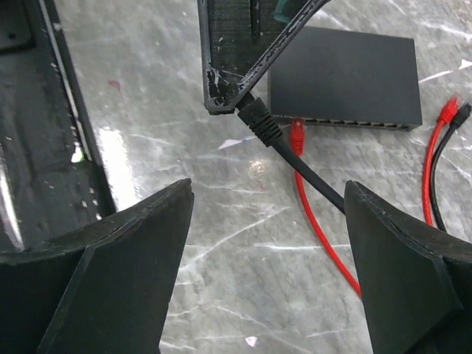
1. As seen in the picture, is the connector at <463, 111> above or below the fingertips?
The connector at <463, 111> appears above the fingertips in the picture.
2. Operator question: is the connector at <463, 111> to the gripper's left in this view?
No
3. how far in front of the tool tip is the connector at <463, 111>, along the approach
Still 0.191 m.
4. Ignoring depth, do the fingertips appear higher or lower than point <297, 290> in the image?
In the image, the fingertips appear higher than point <297, 290>.
